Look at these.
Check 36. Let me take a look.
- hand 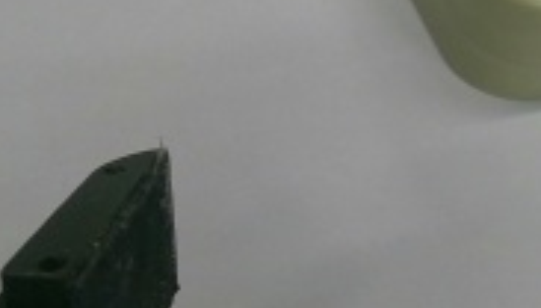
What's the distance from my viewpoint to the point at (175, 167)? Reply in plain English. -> The range from the camera to the point at (175, 167) is 0.16 meters.
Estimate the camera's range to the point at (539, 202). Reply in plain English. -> The point at (539, 202) appears at a camera distance of 0.16 meters.
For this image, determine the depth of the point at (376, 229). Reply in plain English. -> From the lens, the point at (376, 229) is about 0.15 meters away.
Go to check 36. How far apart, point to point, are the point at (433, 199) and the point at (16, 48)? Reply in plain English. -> In the real scene, the point at (433, 199) and the point at (16, 48) are separated by 0.12 meters, point to point.
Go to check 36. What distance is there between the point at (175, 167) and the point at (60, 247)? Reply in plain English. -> The distance from the point at (175, 167) to the point at (60, 247) is 0.09 meters.
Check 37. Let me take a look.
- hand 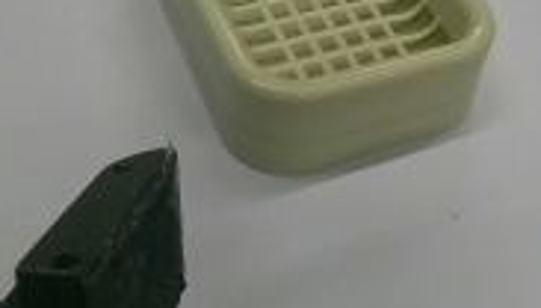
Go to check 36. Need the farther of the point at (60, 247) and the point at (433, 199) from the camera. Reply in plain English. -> Given the point at (60, 247) and the point at (433, 199), the farther one from the lens is the point at (433, 199).
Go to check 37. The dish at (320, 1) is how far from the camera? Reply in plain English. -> Measured from the camera, the dish at (320, 1) is 0.22 meters away.
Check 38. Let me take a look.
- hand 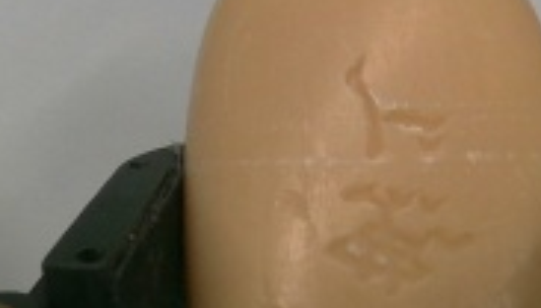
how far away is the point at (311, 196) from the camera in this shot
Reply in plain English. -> The estimated depth of the point at (311, 196) from the camera is 0.08 meters.
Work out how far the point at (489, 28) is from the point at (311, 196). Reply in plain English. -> The direct distance between the point at (489, 28) and the point at (311, 196) works out to 0.03 meters.
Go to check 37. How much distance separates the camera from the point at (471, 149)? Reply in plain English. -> In camera coordinates, the point at (471, 149) has a depth of 0.20 meters.
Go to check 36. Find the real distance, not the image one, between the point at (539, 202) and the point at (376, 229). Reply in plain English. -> The Euclidean distance from the point at (539, 202) to the point at (376, 229) measures 0.04 meters.
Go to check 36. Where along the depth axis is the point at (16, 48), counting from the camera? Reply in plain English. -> The range from the camera to the point at (16, 48) is 0.18 meters.
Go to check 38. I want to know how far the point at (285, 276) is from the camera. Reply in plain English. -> The point at (285, 276) is at a depth of 0.08 meters.
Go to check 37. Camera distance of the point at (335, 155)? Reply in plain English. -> The estimated depth of the point at (335, 155) from the camera is 0.19 meters.
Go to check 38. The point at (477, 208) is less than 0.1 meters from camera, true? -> yes
